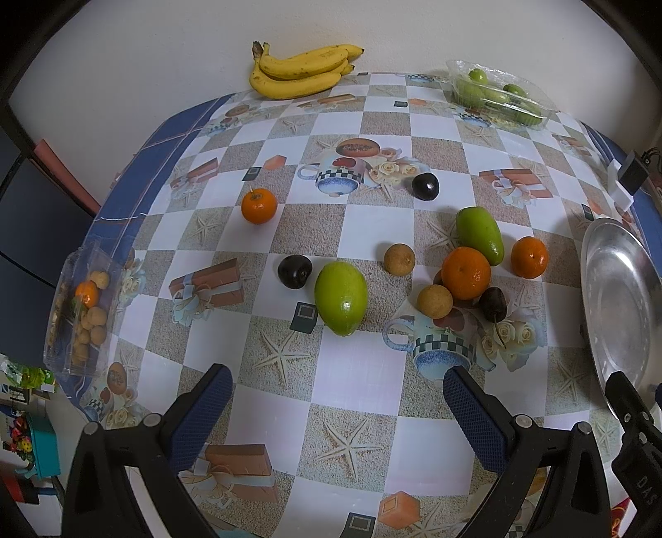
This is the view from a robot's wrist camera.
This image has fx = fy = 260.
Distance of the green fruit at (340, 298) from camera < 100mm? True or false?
False.
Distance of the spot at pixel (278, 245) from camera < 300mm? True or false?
True.
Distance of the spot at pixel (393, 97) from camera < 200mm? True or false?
False.
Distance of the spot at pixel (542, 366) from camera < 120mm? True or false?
False.
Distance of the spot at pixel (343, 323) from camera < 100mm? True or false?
False.
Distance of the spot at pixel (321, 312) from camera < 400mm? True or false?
True.
